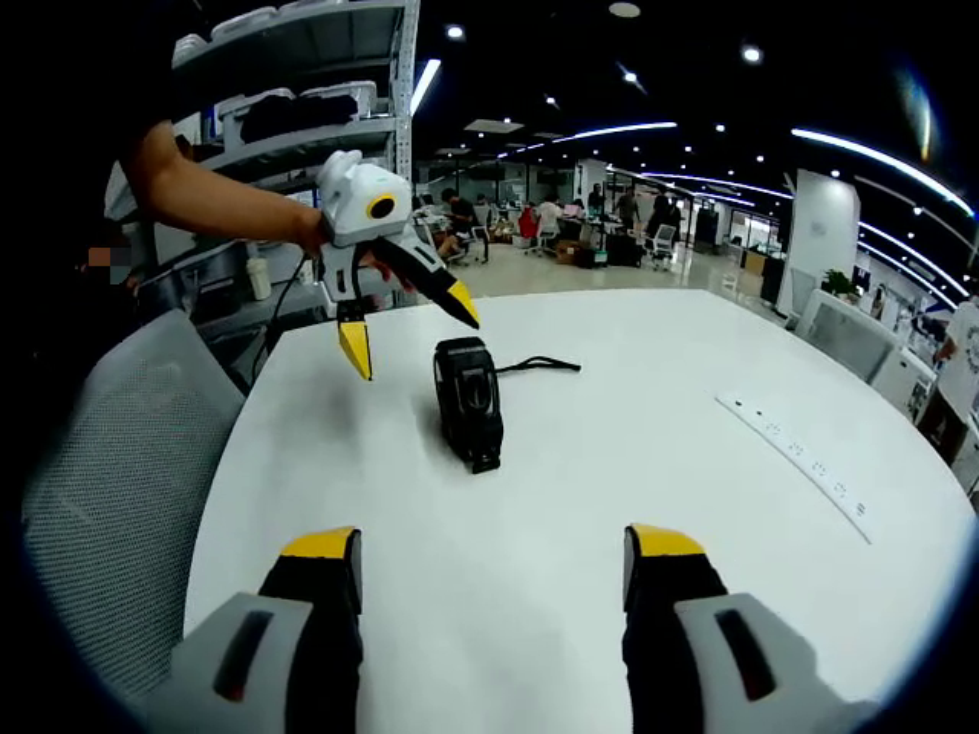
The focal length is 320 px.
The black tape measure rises 8.4 cm from the table.
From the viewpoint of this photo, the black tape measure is 24.3 cm away.
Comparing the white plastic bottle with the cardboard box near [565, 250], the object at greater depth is the cardboard box.
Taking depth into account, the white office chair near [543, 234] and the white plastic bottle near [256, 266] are 483.7 cm apart.
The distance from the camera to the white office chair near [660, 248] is 486.2 cm.
